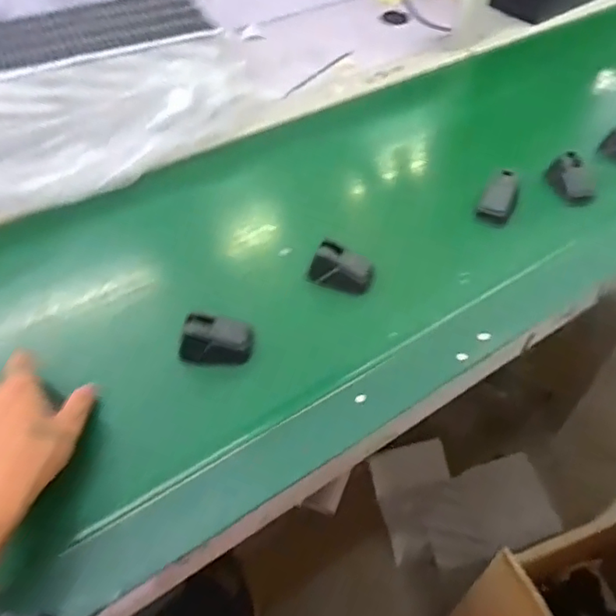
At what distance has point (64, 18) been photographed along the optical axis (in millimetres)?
704

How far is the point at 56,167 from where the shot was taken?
2.331 ft

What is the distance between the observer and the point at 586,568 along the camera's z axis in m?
1.034

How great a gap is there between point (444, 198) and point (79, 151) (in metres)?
0.683

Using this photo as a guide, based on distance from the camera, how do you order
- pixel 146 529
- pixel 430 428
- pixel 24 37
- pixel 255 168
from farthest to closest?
pixel 430 428 → pixel 255 168 → pixel 24 37 → pixel 146 529

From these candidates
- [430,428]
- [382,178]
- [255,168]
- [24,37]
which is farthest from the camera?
[430,428]

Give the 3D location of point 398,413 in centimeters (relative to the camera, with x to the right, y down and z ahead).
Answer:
(8.3, 9.5, 51.5)

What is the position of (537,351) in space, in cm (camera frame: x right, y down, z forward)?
(50.6, 9.5, 121.2)

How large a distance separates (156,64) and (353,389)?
0.485 meters

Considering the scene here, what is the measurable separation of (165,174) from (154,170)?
2.2 centimetres

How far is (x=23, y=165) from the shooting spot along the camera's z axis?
0.693 meters

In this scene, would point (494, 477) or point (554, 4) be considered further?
point (494, 477)

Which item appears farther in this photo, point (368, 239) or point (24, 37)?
point (368, 239)

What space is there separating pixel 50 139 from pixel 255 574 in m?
0.857

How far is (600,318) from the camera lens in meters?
1.158

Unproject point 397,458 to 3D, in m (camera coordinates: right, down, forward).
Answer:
(0.194, 0.320, 1.217)

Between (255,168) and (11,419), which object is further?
(255,168)

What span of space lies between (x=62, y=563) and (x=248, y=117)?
57.0 cm

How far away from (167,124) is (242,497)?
0.485 meters

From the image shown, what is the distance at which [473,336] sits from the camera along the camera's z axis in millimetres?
569

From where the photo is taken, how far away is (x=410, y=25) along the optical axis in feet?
3.145

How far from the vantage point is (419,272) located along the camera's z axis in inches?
47.10

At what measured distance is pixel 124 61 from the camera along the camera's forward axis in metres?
0.701
